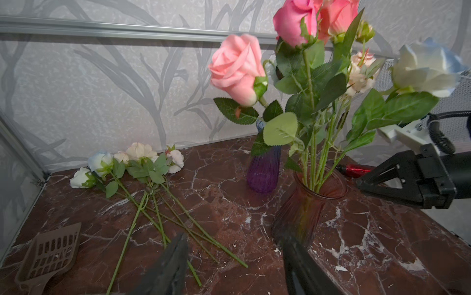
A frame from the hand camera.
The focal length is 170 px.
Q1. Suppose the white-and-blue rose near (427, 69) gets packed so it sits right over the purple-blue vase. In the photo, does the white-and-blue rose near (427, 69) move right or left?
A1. left

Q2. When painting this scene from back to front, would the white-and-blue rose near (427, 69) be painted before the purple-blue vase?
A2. no

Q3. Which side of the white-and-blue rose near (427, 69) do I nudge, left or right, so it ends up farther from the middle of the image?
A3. left

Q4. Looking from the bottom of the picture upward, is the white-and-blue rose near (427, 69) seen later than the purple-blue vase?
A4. yes

